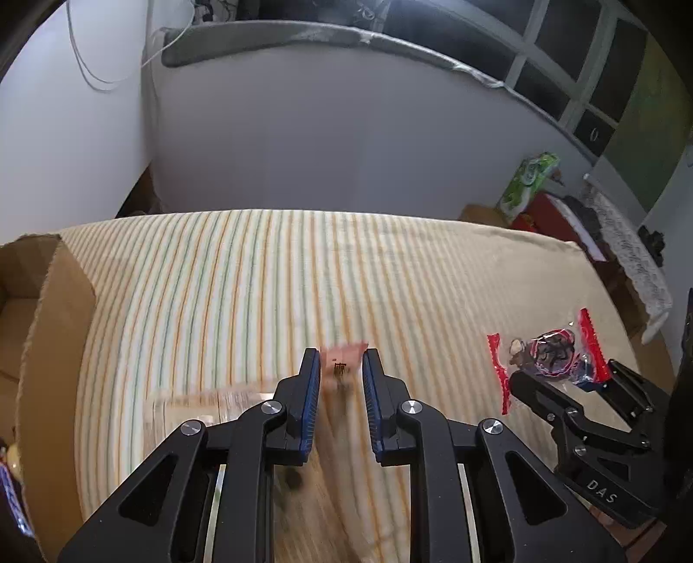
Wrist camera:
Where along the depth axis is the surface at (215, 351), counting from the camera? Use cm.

About 14.3 centimetres.

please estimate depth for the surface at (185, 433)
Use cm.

It's roughly 6.0 centimetres from the lens.

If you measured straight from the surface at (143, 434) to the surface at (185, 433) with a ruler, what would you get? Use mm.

86 millimetres

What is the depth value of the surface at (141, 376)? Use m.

Looks like 0.121 metres.

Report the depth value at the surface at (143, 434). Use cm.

About 10.1 centimetres.

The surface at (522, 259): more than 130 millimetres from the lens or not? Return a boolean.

True

